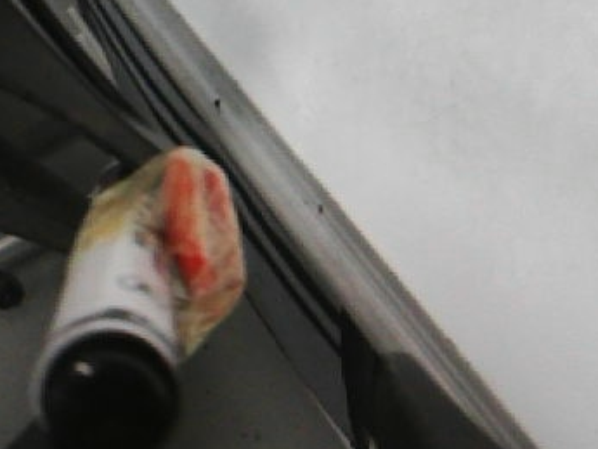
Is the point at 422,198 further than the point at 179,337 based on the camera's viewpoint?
Yes

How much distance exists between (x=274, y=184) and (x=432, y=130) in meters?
0.06

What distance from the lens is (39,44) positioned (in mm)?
161

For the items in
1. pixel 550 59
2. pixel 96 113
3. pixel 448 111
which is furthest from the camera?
pixel 448 111

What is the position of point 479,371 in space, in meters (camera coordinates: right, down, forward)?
(0.049, 0.040, 0.238)

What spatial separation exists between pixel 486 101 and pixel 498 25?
21 mm

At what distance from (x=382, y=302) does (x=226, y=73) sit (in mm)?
109

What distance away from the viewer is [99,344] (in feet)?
0.28

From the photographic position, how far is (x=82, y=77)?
6.56 inches

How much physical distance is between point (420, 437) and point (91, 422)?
33 mm

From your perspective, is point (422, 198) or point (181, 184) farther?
point (422, 198)

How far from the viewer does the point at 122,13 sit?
0.36 m

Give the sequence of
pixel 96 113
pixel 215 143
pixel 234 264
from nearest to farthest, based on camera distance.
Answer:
pixel 234 264 → pixel 96 113 → pixel 215 143

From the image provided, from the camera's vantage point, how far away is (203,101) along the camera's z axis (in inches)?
12.35

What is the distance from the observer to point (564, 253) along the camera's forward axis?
0.729 feet

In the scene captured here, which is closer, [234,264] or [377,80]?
[234,264]

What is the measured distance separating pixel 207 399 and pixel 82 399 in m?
1.12

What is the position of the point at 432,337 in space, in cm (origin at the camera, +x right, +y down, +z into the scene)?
(3.8, 3.2, 24.8)

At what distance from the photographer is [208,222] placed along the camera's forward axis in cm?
12.2

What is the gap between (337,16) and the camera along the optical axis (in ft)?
0.89

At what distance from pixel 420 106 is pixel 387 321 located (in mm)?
64

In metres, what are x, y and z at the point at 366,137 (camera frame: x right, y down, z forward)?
(0.021, -0.027, 0.265)

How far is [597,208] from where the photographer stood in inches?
8.52
